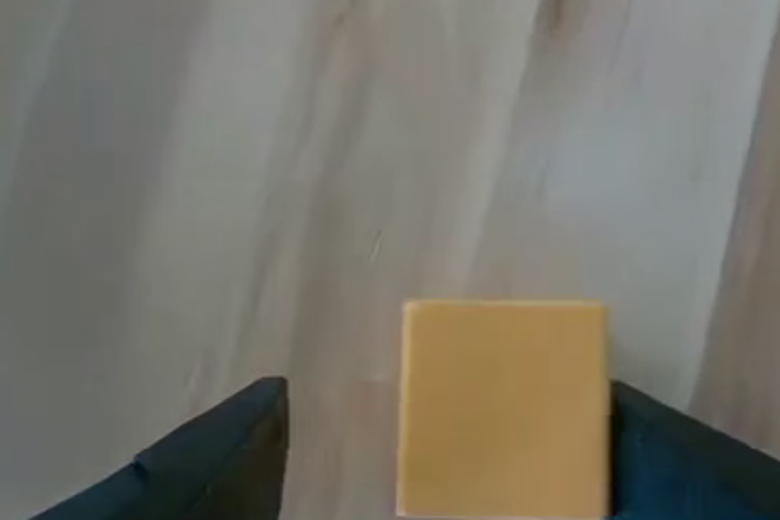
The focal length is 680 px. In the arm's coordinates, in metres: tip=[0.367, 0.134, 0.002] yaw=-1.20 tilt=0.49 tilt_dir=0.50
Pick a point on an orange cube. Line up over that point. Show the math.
Orange cube: pixel (504, 412)
Spot straight below the gripper: (449, 414)
Error right in the picture: about 0.007 m
Error up in the picture: about 0.001 m
Picture right, in the arm's axes = (cos(yaw), sin(yaw)) = (cos(-1.20), sin(-1.20)) = (0.362, -0.932)
Picture up, in the arm's axes = (-sin(yaw), cos(yaw)) = (0.932, 0.362)
Move = error right * picture right + error up * picture up = 0.007 * (0.362, -0.932) + 0.001 * (0.932, 0.362) = (0.003, -0.006) m
New position = tip + move = (0.367, 0.134) + (0.003, -0.006) = (0.370, 0.128) m
Length of the move = sqrt(0.003^2 + (-0.006)^2) = 0.007 m
Already lined up (within 0.02 m)? 0.007 < 0.02, so yes
